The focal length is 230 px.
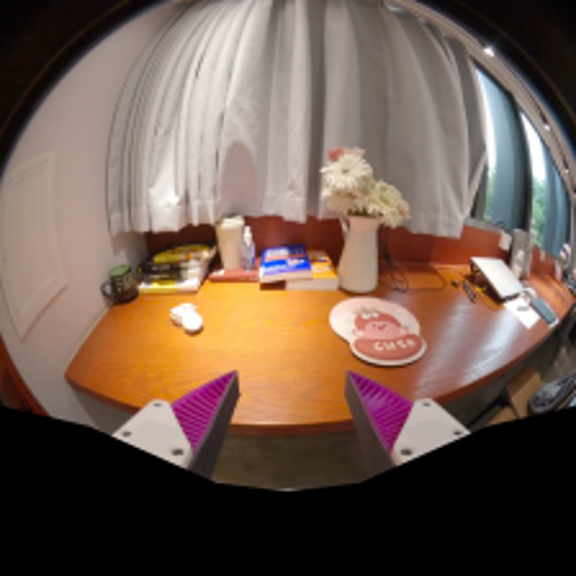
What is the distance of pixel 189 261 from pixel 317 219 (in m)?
0.445

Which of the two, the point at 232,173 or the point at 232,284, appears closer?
the point at 232,173

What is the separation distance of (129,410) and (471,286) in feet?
3.625

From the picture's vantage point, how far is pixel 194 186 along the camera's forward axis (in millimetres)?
509

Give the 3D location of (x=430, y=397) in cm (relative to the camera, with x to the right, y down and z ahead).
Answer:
(25.6, 19.8, 30.6)

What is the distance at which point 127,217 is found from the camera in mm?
541

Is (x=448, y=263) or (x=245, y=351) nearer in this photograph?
(x=245, y=351)

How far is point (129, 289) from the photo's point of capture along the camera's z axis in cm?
54.8

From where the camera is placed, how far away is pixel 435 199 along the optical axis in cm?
56.5

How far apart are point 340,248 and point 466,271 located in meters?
0.632

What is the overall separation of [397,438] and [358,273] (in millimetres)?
559

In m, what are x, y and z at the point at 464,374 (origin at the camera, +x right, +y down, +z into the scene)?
(0.369, 0.183, 0.332)

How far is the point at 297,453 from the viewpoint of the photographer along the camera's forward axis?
0.886 meters

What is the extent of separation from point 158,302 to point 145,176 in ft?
1.182

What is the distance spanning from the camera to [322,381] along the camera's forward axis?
364 millimetres

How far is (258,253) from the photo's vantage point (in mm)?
794

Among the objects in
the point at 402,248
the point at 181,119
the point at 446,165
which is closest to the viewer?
the point at 181,119

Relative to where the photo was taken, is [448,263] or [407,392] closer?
[407,392]

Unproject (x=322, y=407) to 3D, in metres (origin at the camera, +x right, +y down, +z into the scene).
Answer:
(0.054, 0.190, 0.317)

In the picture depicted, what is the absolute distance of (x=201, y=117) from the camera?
0.417 meters

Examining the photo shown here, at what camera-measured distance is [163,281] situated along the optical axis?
620 mm

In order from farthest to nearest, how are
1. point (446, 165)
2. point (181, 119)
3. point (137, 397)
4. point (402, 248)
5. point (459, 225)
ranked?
point (402, 248), point (459, 225), point (446, 165), point (181, 119), point (137, 397)

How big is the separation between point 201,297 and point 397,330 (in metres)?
0.515
